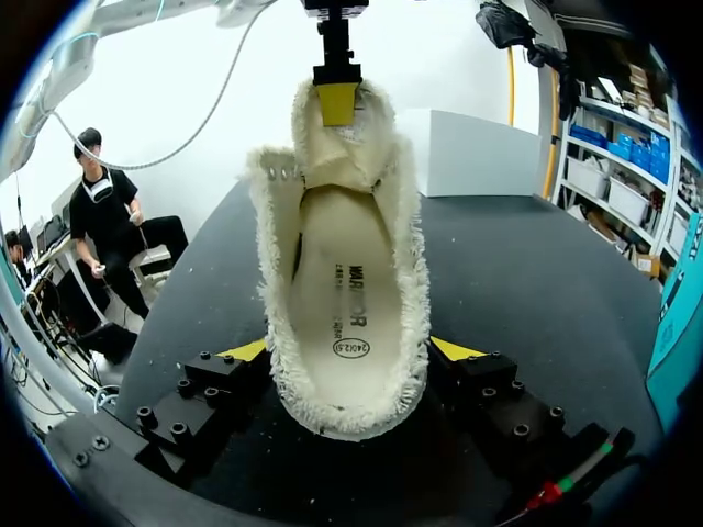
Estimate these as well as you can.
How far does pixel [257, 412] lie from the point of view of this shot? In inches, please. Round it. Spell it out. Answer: Four inches
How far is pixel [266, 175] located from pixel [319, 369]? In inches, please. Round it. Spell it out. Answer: Four inches
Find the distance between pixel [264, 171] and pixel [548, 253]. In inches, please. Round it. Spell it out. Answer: Twelve inches
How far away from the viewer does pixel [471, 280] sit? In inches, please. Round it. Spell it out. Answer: Seven inches
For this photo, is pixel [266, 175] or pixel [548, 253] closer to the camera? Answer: Pixel [266, 175]
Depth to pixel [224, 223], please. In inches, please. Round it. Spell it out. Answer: Twelve inches
